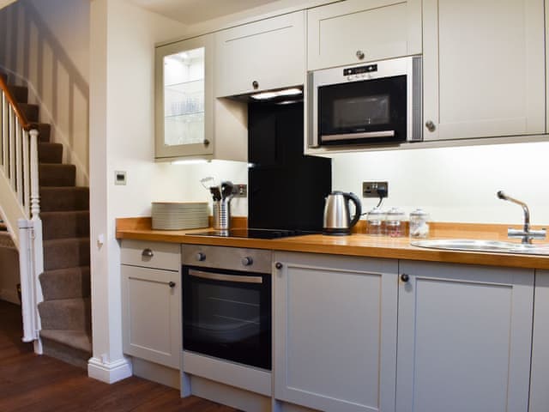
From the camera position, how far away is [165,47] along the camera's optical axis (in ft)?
9.55

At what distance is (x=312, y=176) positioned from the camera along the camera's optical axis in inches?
103

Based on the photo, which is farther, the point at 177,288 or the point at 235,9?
the point at 235,9

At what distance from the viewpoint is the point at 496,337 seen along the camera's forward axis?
63.7 inches

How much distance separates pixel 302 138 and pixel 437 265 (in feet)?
4.02

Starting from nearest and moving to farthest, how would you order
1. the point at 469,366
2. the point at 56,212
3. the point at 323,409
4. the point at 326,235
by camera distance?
the point at 469,366 → the point at 323,409 → the point at 326,235 → the point at 56,212

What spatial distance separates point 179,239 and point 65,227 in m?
1.77

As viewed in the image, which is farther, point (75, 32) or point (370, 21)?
point (75, 32)

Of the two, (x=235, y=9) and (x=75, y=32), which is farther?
(x=75, y=32)

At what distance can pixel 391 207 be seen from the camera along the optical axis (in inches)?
97.2

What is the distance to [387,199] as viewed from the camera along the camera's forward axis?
2.48m

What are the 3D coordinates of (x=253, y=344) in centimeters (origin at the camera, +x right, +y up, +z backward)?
(-10, -69, -222)

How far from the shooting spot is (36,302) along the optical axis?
10.6ft

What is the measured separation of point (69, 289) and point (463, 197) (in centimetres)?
284

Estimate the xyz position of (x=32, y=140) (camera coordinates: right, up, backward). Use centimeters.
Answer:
(-180, 49, -331)

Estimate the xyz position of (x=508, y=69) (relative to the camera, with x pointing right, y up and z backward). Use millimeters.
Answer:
(976, 571, -1855)

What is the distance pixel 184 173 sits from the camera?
10.6 ft

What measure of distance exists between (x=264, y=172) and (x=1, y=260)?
3612 mm

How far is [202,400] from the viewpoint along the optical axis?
2482mm

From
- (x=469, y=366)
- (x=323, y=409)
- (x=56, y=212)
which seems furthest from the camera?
(x=56, y=212)

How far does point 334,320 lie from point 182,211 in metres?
1.32

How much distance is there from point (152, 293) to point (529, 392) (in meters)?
1.95

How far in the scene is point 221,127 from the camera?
2742mm
